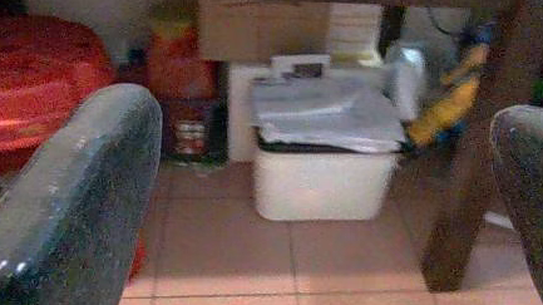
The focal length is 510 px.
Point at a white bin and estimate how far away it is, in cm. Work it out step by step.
Location: (296, 185)
Endpoints: (255, 184), (388, 188)
Size in the image = sqrt((388 - 255)^2 + (188 - 184)^2) = 133 px
True size: about 30.1 cm
Distance from the camera = focal length * true size / size in the image = 510 * 30.1 / 133 = 115.4 cm
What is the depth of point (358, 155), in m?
1.085
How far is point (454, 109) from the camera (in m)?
1.158
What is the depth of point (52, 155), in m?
0.070
